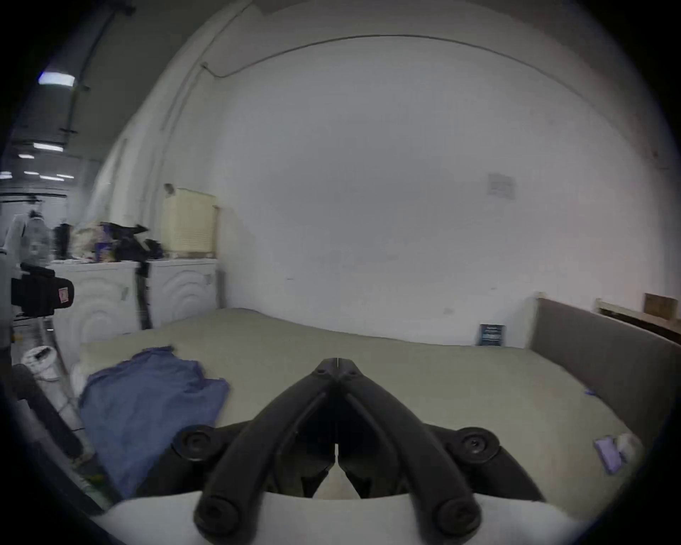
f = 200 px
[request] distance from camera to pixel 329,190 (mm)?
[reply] Maybe 1184 mm.
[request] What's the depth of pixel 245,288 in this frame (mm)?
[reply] Around 1392 mm.
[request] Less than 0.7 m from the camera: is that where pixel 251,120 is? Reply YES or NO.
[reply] NO
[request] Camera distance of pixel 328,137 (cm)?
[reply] About 116 cm.
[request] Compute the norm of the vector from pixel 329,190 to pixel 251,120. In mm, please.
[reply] approx 1100 mm
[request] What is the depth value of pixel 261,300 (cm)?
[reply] Approximately 136 cm.
